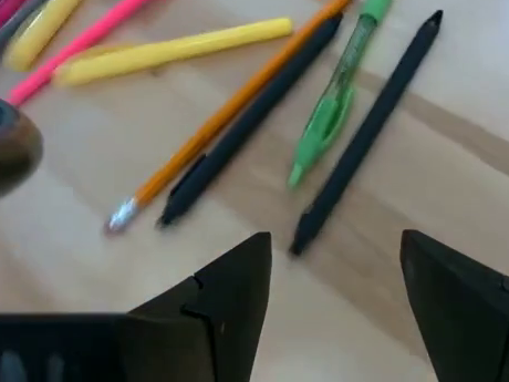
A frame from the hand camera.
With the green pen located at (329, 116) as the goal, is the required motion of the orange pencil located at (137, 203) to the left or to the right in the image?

Right.

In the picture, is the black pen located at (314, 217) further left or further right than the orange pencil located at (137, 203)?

Right.

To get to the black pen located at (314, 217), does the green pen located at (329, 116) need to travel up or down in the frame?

Down.

